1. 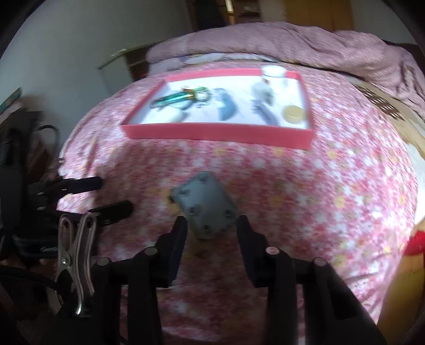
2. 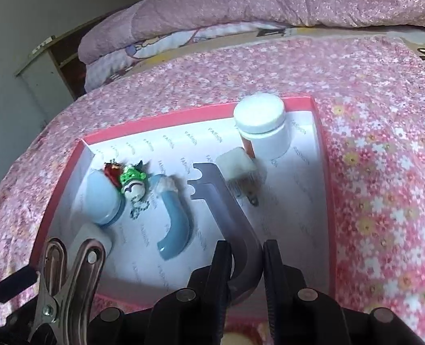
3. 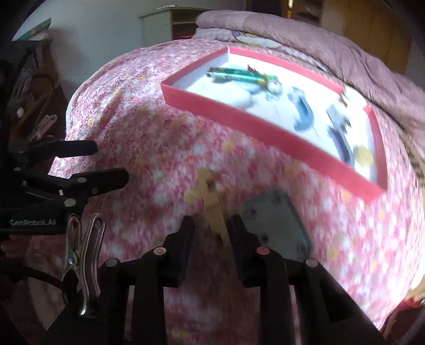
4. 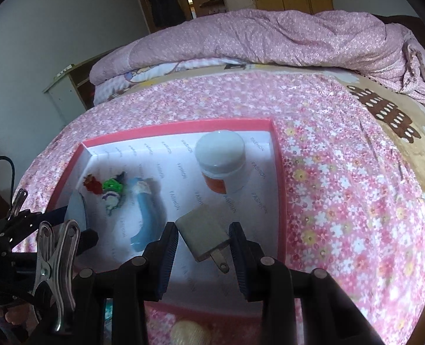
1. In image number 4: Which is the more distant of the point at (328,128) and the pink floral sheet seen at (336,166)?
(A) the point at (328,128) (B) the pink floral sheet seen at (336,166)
A
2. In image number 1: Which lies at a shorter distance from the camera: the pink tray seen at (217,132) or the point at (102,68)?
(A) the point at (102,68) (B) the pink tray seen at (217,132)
B
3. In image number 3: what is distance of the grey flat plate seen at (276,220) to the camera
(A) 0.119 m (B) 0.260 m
A
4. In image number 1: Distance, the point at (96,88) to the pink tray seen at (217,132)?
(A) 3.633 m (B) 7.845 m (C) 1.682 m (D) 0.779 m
C
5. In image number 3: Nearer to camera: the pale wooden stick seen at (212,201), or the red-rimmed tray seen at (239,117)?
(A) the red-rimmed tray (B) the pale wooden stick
B
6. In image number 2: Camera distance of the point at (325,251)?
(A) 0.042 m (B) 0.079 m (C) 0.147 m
C
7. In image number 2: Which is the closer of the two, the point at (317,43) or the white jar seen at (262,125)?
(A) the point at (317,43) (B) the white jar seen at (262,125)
B
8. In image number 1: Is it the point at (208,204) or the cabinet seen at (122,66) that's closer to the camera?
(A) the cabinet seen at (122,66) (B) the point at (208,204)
B
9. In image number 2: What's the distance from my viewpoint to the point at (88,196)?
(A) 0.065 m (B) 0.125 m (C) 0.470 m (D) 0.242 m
D
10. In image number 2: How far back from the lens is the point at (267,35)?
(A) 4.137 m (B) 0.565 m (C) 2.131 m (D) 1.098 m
B
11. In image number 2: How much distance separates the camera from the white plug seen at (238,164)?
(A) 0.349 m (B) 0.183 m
B
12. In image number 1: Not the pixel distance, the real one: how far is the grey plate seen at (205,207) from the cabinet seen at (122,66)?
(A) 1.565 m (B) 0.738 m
A
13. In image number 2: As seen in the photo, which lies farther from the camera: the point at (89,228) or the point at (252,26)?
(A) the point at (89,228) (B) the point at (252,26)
B
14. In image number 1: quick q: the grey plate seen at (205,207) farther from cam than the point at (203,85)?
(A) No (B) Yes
A
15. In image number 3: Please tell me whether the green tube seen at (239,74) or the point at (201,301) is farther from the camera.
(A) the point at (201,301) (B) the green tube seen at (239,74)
B
